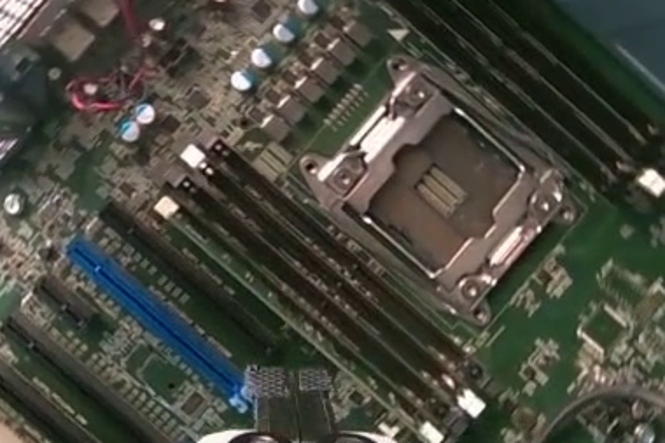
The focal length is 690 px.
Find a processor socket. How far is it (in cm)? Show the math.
Position in the image: (440, 184)
Opposite edges: (363, 126), (524, 250)
Size in the image = √((524 − 363)² + (250 − 126)²) = 203 px
Real size ≈ 8.5 cm
Depth = focal length × real size ÷ size in the image = 690 × 8.5 ÷ 203 = 28.9 cm
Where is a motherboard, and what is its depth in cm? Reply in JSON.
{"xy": [366, 167], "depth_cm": 28.5}
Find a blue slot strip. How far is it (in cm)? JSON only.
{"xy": [121, 286], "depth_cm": 28.0}
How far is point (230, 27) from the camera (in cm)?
29.1
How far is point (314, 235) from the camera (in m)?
0.286
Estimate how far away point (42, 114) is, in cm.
28.9
